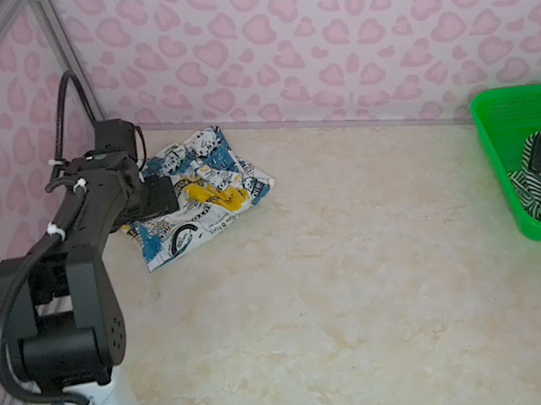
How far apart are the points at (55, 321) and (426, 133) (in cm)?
90.3
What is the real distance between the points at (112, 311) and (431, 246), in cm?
65.3
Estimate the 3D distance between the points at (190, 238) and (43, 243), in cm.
47.8
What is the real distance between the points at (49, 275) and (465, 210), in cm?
79.3
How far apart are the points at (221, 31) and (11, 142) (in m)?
0.44
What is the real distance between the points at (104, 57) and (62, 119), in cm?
41.9
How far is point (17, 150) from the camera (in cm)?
95.5
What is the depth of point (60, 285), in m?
0.53
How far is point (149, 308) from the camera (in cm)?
94.8
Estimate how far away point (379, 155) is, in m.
1.18
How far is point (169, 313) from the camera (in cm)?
93.7
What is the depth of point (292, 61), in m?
1.13
